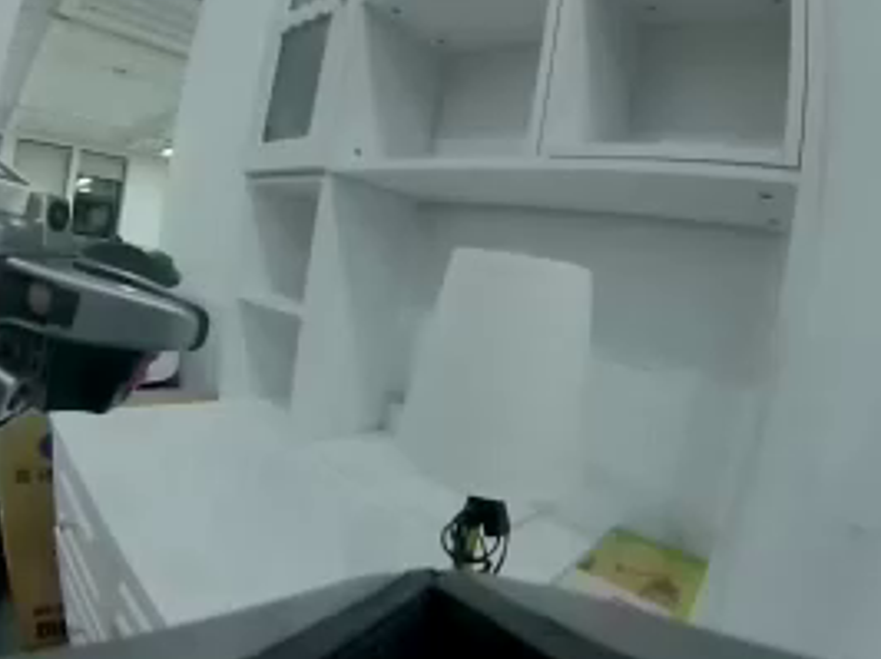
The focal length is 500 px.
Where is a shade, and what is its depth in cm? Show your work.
Pixel: (501, 362)
Edge pixels: (476, 492), (515, 257)
Apparent size = sqrt((515 - 476)^2 + (492 - 257)^2) = 238 px
Real size: about 17.0 cm
Depth = focal length * real size / apparent size = 500 * 17.0 / 238 = 35.7 cm
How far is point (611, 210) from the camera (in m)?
0.78
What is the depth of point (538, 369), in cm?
34.9
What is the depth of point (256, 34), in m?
1.55
